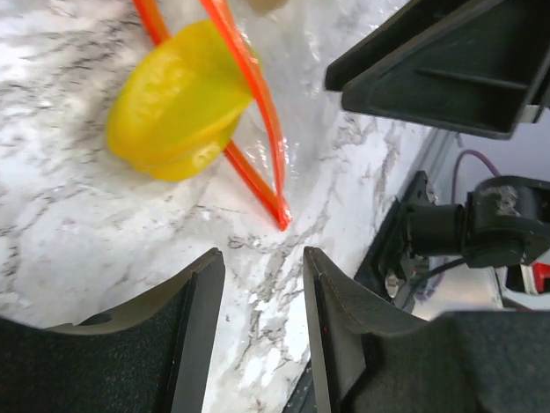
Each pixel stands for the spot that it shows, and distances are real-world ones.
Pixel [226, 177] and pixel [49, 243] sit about 10.7 centimeters from each other.
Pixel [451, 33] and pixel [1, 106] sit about 19.2 centimeters from each other.
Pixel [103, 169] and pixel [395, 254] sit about 32.2 centimeters from each other.
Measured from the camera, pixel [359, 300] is 8.6 centimeters away.
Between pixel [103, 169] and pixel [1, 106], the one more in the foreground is pixel [1, 106].
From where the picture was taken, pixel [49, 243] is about 14.9 centimeters away.
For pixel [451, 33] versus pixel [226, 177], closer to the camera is pixel [451, 33].
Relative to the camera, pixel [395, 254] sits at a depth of 39.0 centimeters.
